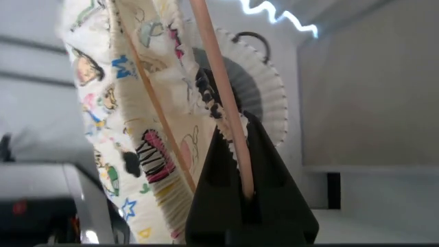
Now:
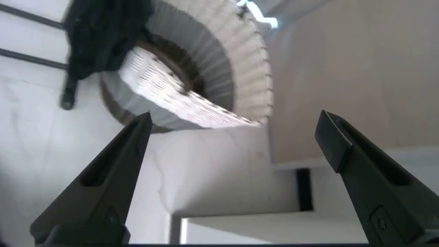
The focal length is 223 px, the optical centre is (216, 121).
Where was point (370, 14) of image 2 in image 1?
[403, 32]
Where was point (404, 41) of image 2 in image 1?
[434, 62]
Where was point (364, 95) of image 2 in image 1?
[390, 111]
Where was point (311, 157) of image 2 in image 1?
[338, 163]
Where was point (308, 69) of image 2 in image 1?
[340, 82]
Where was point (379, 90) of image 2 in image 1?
[405, 108]
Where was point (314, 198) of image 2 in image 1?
[342, 199]
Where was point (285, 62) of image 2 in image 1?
[320, 73]
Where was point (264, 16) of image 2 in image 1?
[303, 25]
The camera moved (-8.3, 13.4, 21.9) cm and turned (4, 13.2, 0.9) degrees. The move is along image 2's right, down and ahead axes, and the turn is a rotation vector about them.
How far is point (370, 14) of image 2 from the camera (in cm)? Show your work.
Match in image 1: (403, 32)
Lens distortion: too large to triangulate
Depth by eye ≈ 96.2 cm
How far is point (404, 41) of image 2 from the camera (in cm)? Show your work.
Match in image 1: (434, 62)
Lens distortion: too large to triangulate
Depth by eye ≈ 85.5 cm
